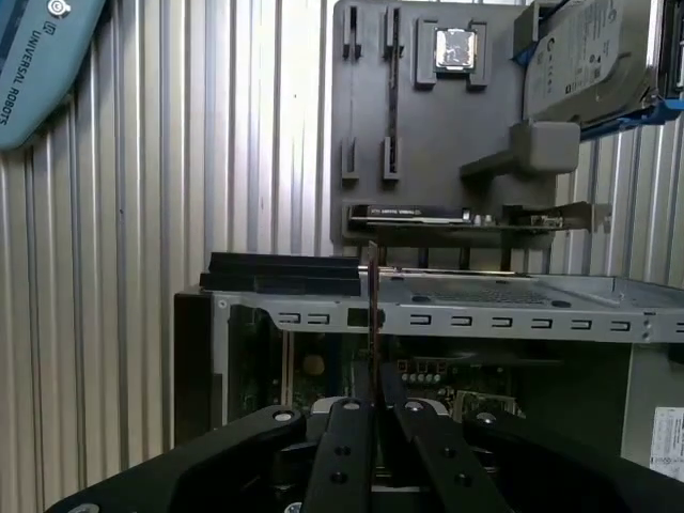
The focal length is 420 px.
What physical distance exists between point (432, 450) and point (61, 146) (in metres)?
0.412

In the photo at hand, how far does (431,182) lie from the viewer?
1.241 ft

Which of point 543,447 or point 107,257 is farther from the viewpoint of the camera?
point 107,257

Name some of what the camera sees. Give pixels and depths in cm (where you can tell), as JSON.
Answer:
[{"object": "upright expansion card", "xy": [428, 217], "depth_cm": 31.0}, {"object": "ram", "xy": [374, 305]}]

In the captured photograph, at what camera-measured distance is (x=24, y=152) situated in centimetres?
36.8

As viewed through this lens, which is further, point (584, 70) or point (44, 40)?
point (44, 40)

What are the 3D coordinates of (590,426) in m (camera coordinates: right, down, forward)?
(0.166, 0.111, 0.280)

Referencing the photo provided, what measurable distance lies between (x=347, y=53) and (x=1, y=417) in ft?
1.508

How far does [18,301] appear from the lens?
1.250ft

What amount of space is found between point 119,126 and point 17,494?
0.362 meters

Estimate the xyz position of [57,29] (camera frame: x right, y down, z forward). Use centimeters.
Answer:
(-22.5, -18.2, 32.8)

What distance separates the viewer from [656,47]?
234 millimetres

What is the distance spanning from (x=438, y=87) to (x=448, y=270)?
0.163 metres

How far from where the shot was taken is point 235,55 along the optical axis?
368 mm

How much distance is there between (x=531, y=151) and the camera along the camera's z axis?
0.810ft

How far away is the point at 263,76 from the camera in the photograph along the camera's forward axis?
37.0 cm

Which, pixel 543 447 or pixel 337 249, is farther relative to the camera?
pixel 337 249

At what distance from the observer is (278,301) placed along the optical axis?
219mm
